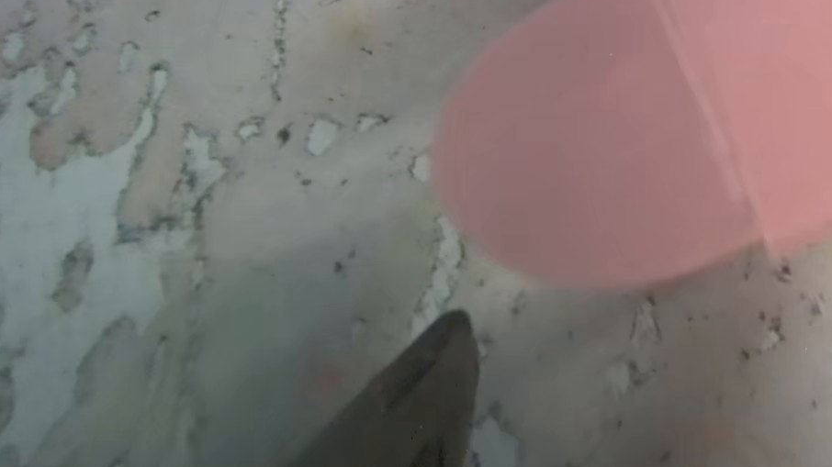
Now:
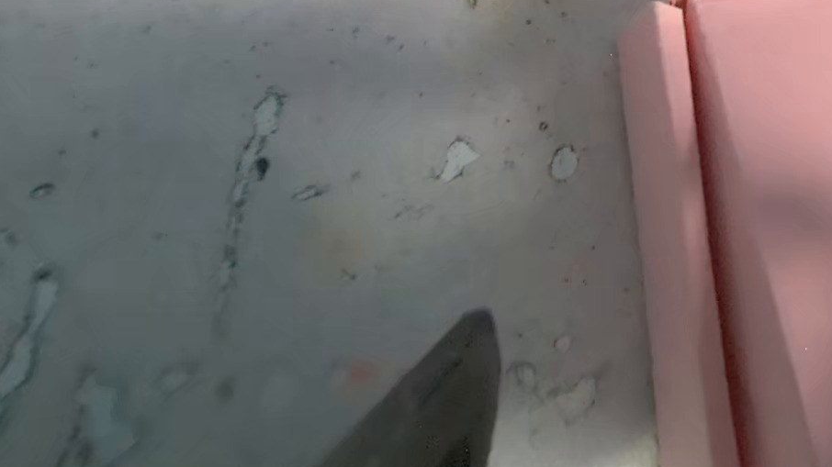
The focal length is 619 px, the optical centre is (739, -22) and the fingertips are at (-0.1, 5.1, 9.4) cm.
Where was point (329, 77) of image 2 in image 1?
out of view
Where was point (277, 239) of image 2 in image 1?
[311, 32]
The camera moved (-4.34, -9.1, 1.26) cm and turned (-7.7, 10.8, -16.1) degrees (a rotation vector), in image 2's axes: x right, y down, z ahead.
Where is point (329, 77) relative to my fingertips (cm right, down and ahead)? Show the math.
Match in image 1: out of view, so can't triangulate
Depth ≈ 13.3 cm
Right of the camera ≈ -8.8 cm
Down from the camera ≈ 1.9 cm
From the fingertips = (right, down, depth) - fingertips = (-8.8, 1.9, 13.3) - (-0.1, 5.1, 9.4) = (-8.7, -3.2, 3.9) cm
Between the fingers? no
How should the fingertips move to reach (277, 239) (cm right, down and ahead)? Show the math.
Match in image 1: (311, 32)
Lens distortion: small
Corrected for the turn = (311, 32) rotated by (7.7, -10.8, 16.1) degrees = (119, -210)
Parallax in y = -210 - 239 = -449 px
Pixels from centre = -210 - (-22) = -188 px
Depth = (focal length · move down - pixels from centre · move ahead) / parallax = (619 · (-9.1) - (-188) · 1.26) / (-449) = (-5632.9 - (-236.88)) / (-449) = -5396.02 / (-449) = 12.0 cm
Right of the camera ≈ -9.0 cm
Down from the camera ≈ 4.7 cm
From the fingertips = (right, down, depth) - fingertips = (-9.0, 4.7, 12.0) - (-0.1, 5.1, 9.4) = (-8.9, -0.4, 2.6) cm
Between the fingers? no
